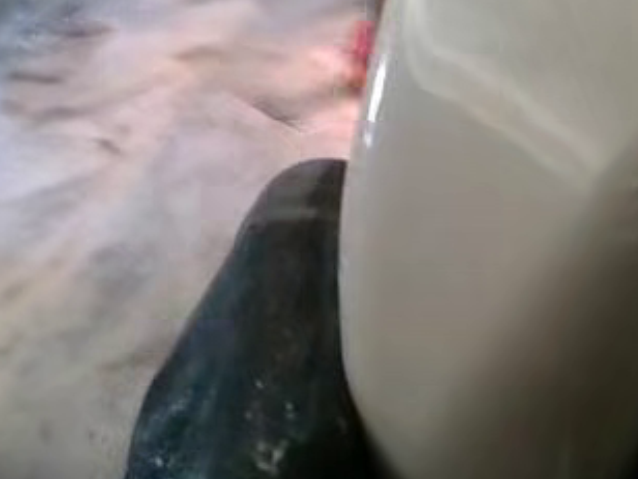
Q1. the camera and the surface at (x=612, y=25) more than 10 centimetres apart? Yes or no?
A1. no

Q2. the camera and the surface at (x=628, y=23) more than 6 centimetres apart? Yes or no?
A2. yes

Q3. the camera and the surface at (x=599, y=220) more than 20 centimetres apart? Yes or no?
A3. no

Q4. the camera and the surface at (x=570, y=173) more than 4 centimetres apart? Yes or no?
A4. yes

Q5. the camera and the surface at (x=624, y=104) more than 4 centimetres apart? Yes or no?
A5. yes

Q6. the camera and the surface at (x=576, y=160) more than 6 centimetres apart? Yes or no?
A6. yes

